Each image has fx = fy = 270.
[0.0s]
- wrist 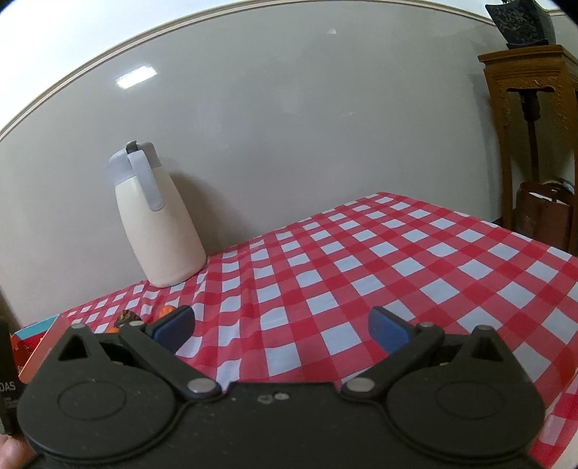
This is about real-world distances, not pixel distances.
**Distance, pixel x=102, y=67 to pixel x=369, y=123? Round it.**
64 centimeters.

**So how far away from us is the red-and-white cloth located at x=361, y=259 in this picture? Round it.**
33 centimeters.

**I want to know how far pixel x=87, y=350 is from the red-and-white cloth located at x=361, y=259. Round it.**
32 centimeters.

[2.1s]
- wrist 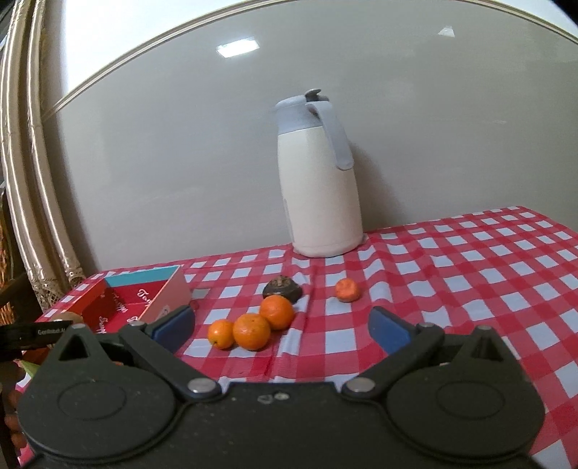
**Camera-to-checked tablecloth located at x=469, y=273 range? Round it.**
28 centimeters.

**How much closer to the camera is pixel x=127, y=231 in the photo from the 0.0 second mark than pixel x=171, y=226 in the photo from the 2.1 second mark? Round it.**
17 centimeters.

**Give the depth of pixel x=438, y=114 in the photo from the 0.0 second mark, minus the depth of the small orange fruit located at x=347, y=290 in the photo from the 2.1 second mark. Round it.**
28 centimeters.

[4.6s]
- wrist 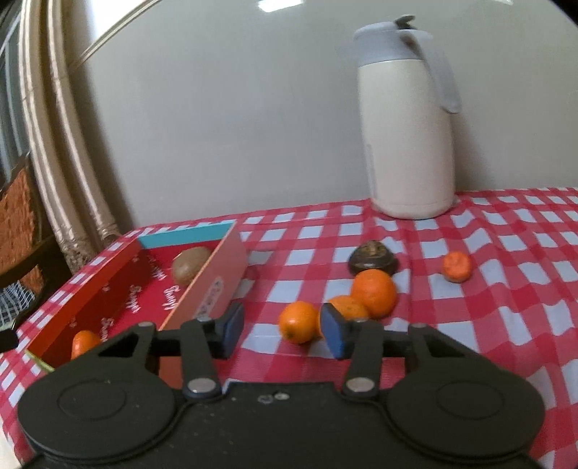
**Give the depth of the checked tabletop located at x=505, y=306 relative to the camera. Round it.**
15 centimeters.

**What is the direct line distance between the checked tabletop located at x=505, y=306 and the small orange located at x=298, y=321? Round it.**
16 centimeters.

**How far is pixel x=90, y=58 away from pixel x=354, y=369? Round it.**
84 centimeters.

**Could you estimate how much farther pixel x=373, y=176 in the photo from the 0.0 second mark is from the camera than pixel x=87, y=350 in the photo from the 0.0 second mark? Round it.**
53 centimeters.

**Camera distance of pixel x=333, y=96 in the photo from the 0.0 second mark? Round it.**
52 centimeters.

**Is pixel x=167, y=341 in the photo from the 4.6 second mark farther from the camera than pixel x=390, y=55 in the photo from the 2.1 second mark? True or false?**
False.

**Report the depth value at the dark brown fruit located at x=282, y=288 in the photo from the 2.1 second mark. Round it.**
32 centimeters.

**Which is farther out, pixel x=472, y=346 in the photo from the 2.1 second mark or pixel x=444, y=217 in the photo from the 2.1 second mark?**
Pixel x=444, y=217 in the photo from the 2.1 second mark.

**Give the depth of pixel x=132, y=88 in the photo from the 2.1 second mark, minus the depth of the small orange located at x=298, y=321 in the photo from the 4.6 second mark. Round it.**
30 centimeters.

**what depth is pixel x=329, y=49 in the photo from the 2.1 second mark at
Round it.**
41 centimeters.

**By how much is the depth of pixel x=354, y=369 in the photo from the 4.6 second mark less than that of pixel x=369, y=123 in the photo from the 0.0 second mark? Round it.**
49 centimeters.

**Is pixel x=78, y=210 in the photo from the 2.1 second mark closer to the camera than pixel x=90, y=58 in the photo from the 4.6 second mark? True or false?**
False.

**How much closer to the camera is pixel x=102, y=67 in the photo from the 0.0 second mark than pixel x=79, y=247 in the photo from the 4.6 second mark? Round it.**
16 centimeters.

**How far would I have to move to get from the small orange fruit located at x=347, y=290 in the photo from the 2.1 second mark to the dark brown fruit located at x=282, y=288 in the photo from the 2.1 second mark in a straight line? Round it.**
8 centimeters.

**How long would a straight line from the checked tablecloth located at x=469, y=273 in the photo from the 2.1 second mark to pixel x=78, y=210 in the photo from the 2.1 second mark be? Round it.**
91 centimeters.

